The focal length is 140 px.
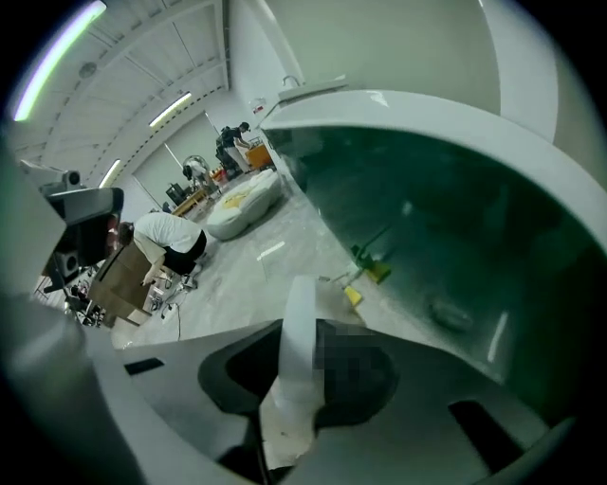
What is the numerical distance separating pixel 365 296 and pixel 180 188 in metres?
5.621

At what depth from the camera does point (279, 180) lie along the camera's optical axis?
130.6cm

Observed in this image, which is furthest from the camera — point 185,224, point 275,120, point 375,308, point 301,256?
point 185,224

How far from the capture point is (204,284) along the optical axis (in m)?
0.984

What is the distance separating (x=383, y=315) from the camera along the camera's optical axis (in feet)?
1.452

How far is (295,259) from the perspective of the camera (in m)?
0.799

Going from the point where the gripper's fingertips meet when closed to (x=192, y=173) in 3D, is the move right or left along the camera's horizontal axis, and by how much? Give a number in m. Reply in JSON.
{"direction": "left", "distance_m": 2.325}

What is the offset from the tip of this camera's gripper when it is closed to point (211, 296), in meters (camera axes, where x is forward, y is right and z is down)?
(0.757, -0.622, 0.299)

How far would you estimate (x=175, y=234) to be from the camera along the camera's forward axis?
2.853 feet

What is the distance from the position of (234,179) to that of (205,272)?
3.537 metres

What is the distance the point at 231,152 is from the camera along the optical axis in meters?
2.870

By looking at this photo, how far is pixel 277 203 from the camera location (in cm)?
139.2

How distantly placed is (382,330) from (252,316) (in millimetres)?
574

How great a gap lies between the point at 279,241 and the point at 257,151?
93.13 inches

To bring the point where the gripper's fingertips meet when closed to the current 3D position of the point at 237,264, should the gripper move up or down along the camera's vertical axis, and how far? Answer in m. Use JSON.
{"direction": "down", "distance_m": 0.081}

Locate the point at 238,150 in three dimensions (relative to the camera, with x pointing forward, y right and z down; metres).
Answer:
(2.969, -1.562, -2.367)

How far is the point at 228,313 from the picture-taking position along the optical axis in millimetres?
719

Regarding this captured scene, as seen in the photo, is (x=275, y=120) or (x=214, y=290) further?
(x=214, y=290)

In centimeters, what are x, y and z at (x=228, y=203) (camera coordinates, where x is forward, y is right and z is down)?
(130.6, -73.8, -43.0)

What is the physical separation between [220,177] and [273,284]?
172.96 inches

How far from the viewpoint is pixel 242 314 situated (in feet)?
2.219

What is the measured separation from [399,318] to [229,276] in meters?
0.986

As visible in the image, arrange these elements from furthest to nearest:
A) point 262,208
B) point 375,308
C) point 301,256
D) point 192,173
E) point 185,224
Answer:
point 192,173 → point 262,208 → point 185,224 → point 301,256 → point 375,308

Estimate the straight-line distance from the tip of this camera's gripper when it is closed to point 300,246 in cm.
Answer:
74.5

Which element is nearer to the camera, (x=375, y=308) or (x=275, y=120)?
(x=275, y=120)

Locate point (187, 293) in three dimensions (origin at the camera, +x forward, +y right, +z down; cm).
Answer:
(101.0, -99.0, 40.7)
